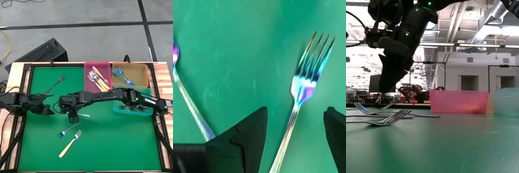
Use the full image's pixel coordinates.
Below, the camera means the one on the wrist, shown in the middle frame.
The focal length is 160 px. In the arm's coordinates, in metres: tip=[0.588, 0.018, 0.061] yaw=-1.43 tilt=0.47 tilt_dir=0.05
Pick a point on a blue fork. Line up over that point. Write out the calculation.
Blue fork: pixel (307, 81)
Going straight down, the gripper lands at: (289, 111)
Error right in the image ≈ 0.017 m
Error up in the image ≈ 0.030 m
Image right, in the arm's axes = (cos(yaw), sin(yaw)) = (cos(-1.43), sin(-1.43)) = (0.140, -0.990)
Image up, in the arm's axes = (-sin(yaw), cos(yaw)) = (0.990, 0.140)
Move = error right · image right + error up · image up = 0.017 · (0.140, -0.990) + 0.030 · (0.990, 0.140) = (0.032, -0.013) m
Target = tip + move = (0.588, 0.018) + (0.032, -0.013) = (0.620, 0.005) m
Length of the move = √(0.032² + (-0.013)²) = 0.035 m
Lined up already (within 0.02 m)? 0.035 ≥ 0.02, so no
